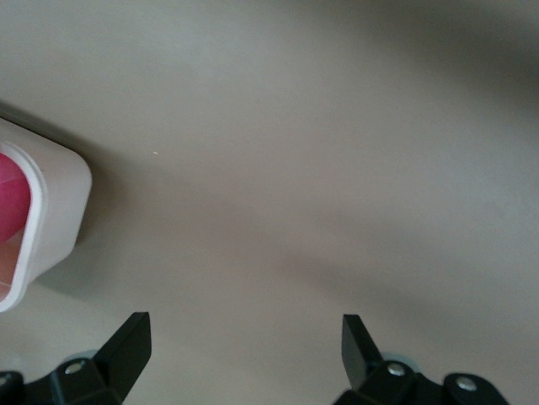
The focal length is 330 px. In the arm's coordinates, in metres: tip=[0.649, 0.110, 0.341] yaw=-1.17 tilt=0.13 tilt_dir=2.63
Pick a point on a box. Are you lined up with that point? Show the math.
Box: pixel (52, 211)
Where the gripper would land: (285, 199)
Gap right in the picture ≈ -0.290 m
Gap up in the picture ≈ 0.006 m (measured in the arm's xy plane; from this camera angle, the point appears below the landing spot)
Picture right, in the arm's axes = (cos(yaw), sin(yaw)) = (cos(-1.17), sin(-1.17)) = (0.390, -0.921)
Picture up, in the arm's axes = (-sin(yaw), cos(yaw)) = (0.921, 0.390)
Move = gap right * picture right + gap up * picture up = -0.290 * (0.390, -0.921) + 0.006 * (0.921, 0.390) = (-0.108, 0.269) m
Target = tip + move = (0.649, 0.110) + (-0.108, 0.269) = (0.541, 0.379) m
Length of the move = sqrt((-0.108)^2 + 0.269^2) = 0.290 m
Lined up (within 0.02 m)? 0.290 >= 0.02, so no
